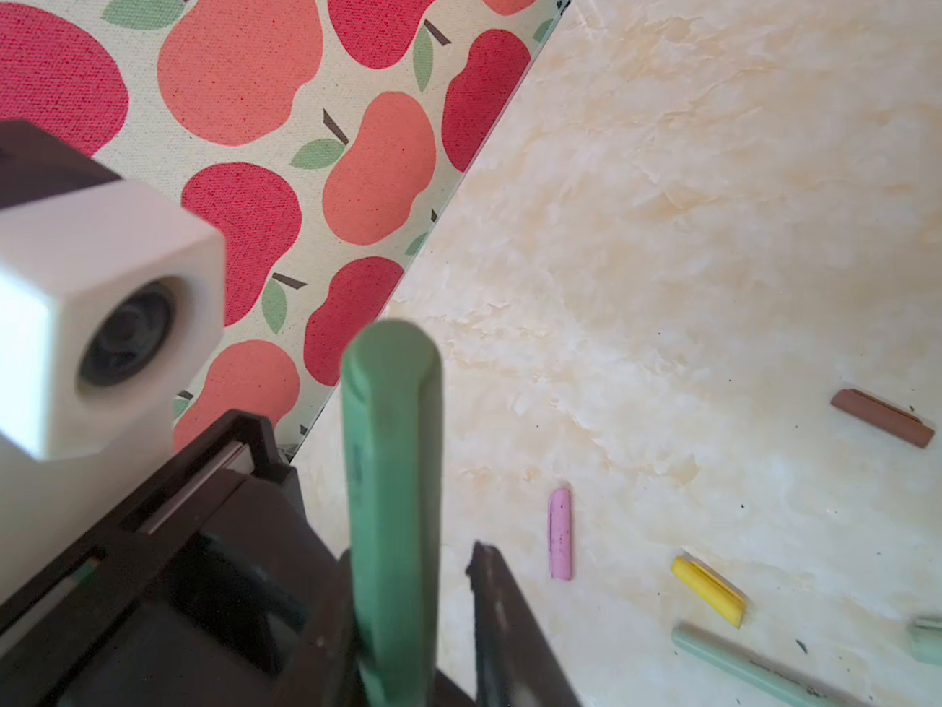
(1) Which way is the yellow cap, left or right of the gripper jaws?
Solution: right
(2) Does the TCP fall short of the yellow cap after 6 centimetres along its heading? True or false?
Solution: true
(3) Please tell me if, in the camera image, the end effector must shift up or down to be aimed at the yellow cap.
Solution: down
